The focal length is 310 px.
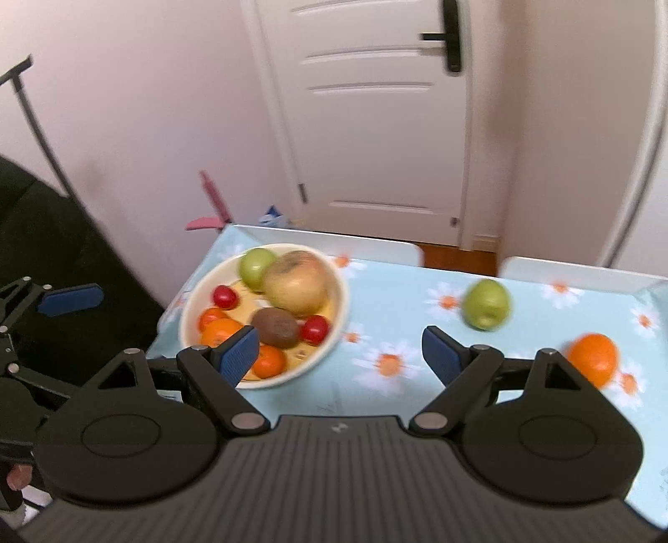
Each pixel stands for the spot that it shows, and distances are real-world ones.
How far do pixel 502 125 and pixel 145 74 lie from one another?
3.883ft

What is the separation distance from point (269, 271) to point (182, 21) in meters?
0.931

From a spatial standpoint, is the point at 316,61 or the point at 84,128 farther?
the point at 316,61

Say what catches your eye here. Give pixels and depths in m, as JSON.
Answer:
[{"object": "green apple", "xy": [487, 305], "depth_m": 0.279}, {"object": "counter", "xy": [543, 334], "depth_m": 0.283}, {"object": "bowl", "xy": [340, 311], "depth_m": 0.314}]

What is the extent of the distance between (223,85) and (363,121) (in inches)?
21.93

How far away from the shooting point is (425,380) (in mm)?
279

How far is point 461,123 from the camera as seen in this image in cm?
101.3

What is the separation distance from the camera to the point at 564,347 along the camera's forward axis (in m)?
0.264

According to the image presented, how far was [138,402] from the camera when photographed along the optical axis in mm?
54

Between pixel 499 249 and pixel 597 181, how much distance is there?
99.6 cm

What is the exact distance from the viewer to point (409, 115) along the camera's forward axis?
1.067 m

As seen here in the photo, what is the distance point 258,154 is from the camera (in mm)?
1224

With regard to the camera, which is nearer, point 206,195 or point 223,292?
point 223,292

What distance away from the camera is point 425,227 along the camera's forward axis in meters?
1.415

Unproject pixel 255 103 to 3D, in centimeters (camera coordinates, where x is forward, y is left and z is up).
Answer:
(113.2, 33.4, 62.3)

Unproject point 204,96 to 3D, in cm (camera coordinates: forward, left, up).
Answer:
(87.4, 44.5, 53.4)

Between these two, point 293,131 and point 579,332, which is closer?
point 579,332

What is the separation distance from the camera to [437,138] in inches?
43.04
